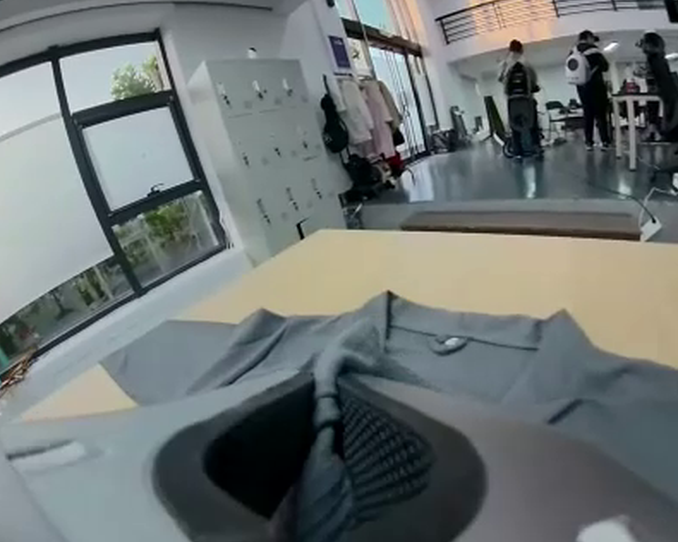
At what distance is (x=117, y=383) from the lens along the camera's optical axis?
30.6 cm

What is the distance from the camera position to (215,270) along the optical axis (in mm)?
2088

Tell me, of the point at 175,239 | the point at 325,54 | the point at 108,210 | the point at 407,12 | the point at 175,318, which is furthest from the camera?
the point at 407,12

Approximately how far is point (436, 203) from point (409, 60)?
4.384 meters

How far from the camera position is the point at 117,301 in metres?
1.722

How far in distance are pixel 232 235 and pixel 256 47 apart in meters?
1.919

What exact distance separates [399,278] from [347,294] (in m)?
0.083

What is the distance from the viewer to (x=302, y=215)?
211.4cm

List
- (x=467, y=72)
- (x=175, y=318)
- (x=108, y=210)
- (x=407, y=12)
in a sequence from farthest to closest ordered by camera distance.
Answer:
(x=467, y=72) > (x=407, y=12) > (x=108, y=210) > (x=175, y=318)

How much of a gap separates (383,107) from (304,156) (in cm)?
150.8

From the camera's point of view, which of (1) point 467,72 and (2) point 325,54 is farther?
(1) point 467,72

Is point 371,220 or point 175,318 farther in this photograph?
point 371,220

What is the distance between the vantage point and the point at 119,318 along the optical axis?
5.150ft

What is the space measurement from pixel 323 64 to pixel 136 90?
6.941 feet

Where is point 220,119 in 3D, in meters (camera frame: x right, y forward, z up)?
(-0.810, 1.497, 1.034)

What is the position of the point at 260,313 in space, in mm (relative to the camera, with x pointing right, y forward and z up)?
(-110, 354, -60)

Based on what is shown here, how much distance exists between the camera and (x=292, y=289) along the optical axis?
1.512ft

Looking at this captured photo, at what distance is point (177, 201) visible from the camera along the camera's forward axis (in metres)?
2.030

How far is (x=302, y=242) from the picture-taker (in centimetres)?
68.6

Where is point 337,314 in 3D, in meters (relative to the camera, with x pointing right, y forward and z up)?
(-0.002, 0.357, -0.061)

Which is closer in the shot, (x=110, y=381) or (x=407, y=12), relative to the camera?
(x=110, y=381)

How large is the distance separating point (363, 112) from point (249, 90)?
1.411 meters

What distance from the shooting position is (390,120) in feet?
9.424
